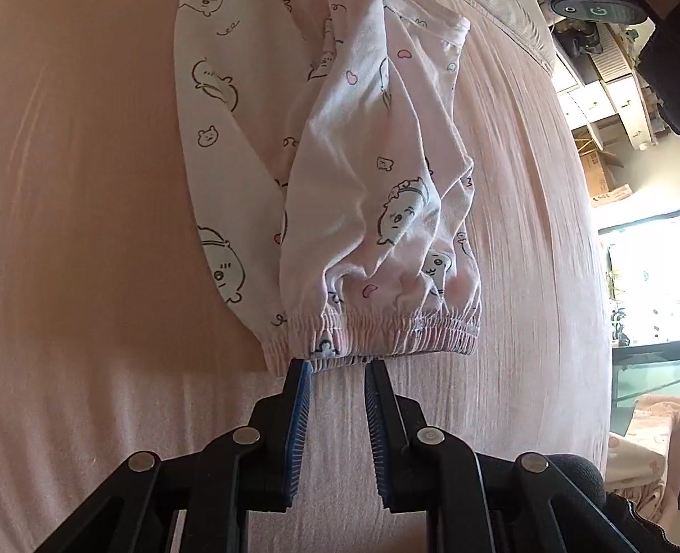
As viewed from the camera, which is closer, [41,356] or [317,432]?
[41,356]

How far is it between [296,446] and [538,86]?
0.78 metres

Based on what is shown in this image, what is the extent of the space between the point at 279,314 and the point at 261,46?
0.18m

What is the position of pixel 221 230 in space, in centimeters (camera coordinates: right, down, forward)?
(-5.9, -2.3, 16.5)

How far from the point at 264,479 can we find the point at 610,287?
3.61m

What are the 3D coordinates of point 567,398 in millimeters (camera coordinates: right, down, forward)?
(347, 184, 421)

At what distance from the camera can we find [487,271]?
1.055 ft

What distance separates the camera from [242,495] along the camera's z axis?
0.06m

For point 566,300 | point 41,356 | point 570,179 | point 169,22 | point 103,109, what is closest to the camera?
point 41,356

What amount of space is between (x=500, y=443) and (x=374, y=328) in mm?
258

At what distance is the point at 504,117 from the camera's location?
414 millimetres

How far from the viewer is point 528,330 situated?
362mm

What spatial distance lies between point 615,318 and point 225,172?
11.885ft

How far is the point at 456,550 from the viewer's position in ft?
0.14

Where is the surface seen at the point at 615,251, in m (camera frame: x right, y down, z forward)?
(2.644, -0.244, 2.559)

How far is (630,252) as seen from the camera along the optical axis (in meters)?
2.41

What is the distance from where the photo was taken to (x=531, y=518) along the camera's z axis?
4.8 cm

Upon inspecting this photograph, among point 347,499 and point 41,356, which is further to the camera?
point 347,499

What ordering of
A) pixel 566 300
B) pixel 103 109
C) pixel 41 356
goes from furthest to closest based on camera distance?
pixel 566 300
pixel 103 109
pixel 41 356

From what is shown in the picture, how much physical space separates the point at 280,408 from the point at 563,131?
790 millimetres

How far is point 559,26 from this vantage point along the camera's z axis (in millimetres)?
802

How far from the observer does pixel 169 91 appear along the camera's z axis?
171 mm

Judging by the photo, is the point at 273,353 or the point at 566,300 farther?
the point at 566,300
